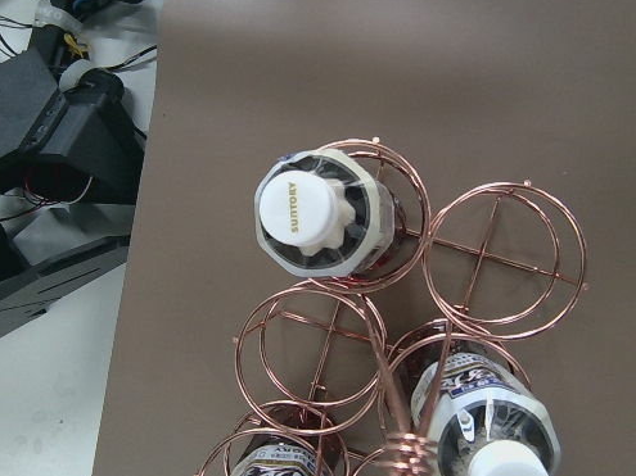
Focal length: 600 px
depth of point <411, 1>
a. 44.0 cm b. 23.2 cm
a
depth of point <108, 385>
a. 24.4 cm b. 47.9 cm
b
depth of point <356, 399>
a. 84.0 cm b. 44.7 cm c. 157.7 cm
b
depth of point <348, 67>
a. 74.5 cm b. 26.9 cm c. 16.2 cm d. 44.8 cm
d
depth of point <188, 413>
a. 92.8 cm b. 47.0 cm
b
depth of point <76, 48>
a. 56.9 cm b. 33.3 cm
a
